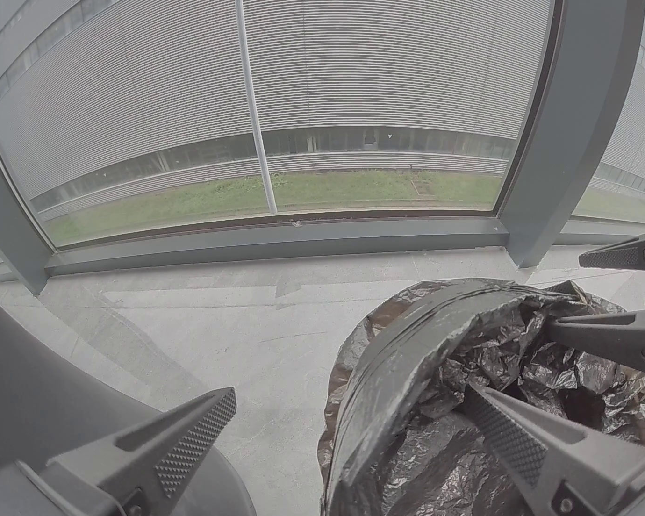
far object pixel (353, 253) vs pixel (249, 483)	Pixel (353, 253).
pixel (378, 157) distance from viewpoint	0.476m.
est. distance pixel (223, 277) to pixel (353, 253)	0.282m.
